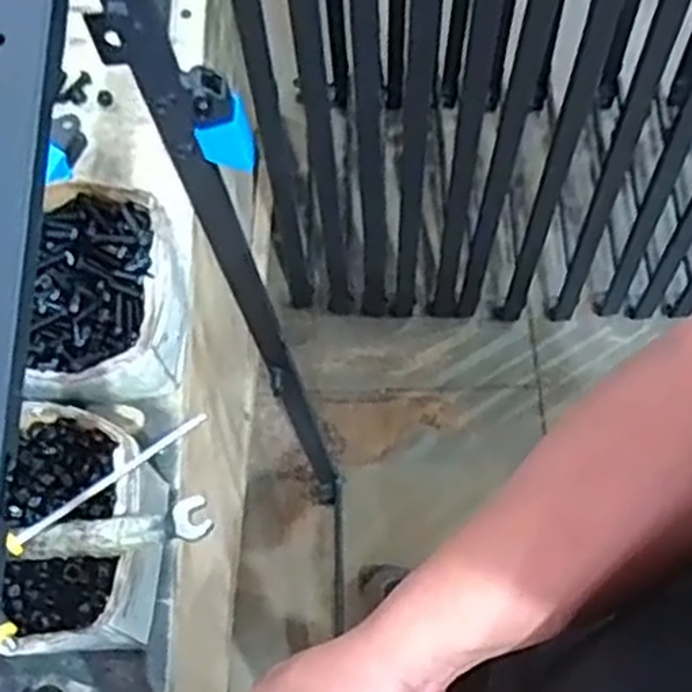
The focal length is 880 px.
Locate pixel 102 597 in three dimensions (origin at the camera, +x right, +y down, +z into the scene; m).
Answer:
(-0.161, 0.166, 0.556)

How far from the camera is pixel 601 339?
61.32 inches

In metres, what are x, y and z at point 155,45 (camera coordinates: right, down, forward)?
(-0.126, -0.191, 0.617)

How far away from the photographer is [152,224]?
0.663 m

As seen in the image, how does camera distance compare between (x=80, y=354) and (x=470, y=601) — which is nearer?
(x=470, y=601)

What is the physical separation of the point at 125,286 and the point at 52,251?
6.9 centimetres

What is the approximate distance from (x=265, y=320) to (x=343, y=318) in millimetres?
667

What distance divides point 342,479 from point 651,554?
1.008 meters

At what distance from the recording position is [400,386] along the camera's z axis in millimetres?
1526

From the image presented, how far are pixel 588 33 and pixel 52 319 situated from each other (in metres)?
1.322

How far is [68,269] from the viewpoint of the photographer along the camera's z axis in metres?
0.668

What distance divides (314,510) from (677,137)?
966 millimetres

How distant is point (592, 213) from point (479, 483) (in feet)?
1.772

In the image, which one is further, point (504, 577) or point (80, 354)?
point (80, 354)

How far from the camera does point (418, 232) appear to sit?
1646 mm

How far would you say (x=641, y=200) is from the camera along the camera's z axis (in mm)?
1666

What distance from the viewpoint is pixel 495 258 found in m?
1.655

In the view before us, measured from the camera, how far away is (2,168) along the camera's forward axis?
394 mm

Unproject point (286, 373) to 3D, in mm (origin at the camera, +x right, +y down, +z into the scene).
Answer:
(-69, 36, 1024)

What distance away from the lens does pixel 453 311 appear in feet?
5.190
